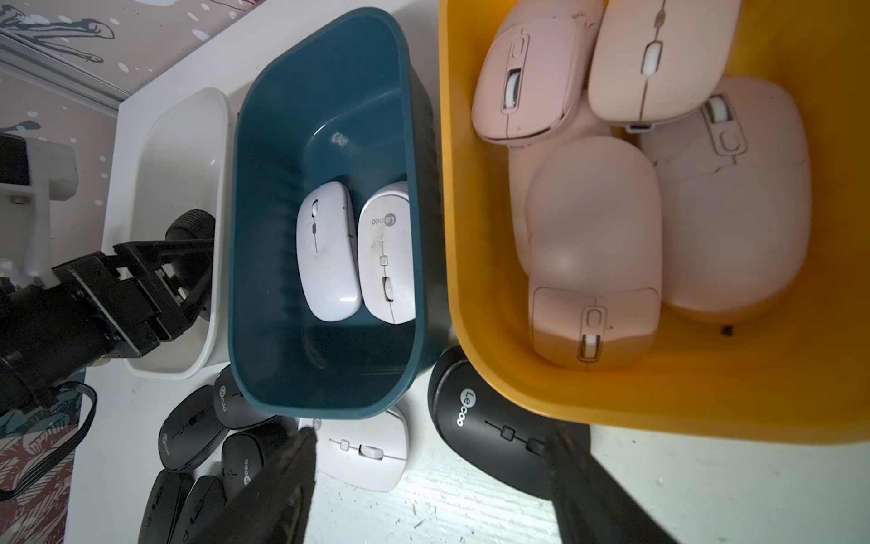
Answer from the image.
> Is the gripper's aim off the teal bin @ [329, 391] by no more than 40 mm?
No
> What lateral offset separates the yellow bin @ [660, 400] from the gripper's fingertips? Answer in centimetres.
The sideways correction needed to align the end effector with the yellow bin @ [660, 400] is 9.1 cm to the right.
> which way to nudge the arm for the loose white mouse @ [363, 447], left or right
Aligning the TCP with the loose white mouse @ [363, 447] requires a shift to the left.
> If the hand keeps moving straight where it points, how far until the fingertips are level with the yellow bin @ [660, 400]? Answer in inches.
The approach-axis offset between the TCP and the yellow bin @ [660, 400] is 1.0 in.
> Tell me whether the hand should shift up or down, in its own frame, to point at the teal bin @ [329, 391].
In the gripper's frame, the vertical direction toward the teal bin @ [329, 391] is down.
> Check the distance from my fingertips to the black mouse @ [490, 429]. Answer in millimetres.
Distance from the claw tips to the black mouse @ [490, 429] is estimated at 88 mm.
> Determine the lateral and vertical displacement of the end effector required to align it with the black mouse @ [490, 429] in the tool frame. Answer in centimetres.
To line the gripper up with the black mouse @ [490, 429] in its own frame, it should move 3.2 cm to the right and 6.3 cm down.
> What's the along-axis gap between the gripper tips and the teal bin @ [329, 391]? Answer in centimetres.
Projected onto the approach axis, the distance from the fingertips to the teal bin @ [329, 391] comes to 9.1 cm.
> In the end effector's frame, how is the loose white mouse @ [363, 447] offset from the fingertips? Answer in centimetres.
The hand-frame displacement from the fingertips to the loose white mouse @ [363, 447] is 4.9 cm to the left, 10.9 cm down and 7.4 cm forward.
